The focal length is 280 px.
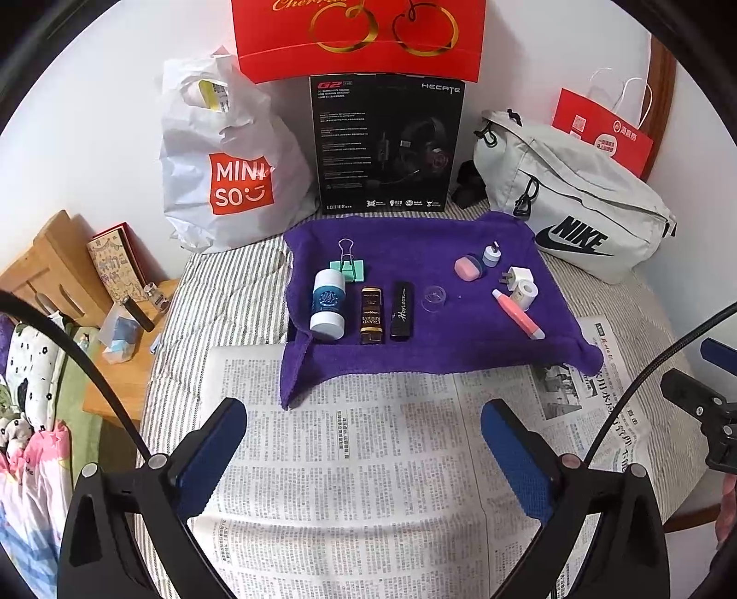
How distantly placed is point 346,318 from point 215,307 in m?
0.18

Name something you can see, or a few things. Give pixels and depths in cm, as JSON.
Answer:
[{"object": "white plug", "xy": [518, 278], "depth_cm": 32.3}, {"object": "newspaper", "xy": [369, 461], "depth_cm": 23.4}, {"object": "black tube", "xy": [403, 309], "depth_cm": 31.3}, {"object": "pink pen", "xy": [517, 313], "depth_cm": 31.0}, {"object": "grey Nike bag", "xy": [575, 216], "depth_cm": 31.5}, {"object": "green binder clip", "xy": [348, 268], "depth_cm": 34.5}]

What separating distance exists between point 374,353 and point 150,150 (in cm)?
56.5

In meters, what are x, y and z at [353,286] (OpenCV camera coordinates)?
(-0.013, -0.041, 0.347)

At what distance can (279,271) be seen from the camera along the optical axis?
1.228 ft

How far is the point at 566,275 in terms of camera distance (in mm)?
371

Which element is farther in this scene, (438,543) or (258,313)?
(258,313)

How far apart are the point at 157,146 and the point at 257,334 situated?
443 mm

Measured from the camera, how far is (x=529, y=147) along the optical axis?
0.960ft

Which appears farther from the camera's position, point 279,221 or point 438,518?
point 279,221

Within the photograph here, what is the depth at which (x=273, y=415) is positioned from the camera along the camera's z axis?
25.9cm

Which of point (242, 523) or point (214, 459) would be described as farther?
point (242, 523)

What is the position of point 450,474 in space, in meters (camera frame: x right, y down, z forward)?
(0.079, 0.142, 0.223)

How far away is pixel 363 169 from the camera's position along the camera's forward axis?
0.38 meters

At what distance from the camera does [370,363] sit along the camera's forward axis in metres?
0.27

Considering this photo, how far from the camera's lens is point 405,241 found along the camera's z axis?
1.272 feet

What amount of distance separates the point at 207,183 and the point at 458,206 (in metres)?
0.42

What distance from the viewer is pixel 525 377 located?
0.28 meters
